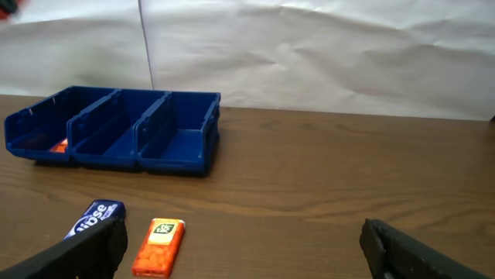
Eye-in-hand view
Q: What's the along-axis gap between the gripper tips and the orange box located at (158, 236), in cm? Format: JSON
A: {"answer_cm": 11.9}
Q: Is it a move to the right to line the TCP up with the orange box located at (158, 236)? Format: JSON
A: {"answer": false}
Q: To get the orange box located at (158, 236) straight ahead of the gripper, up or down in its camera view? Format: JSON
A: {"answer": "down"}
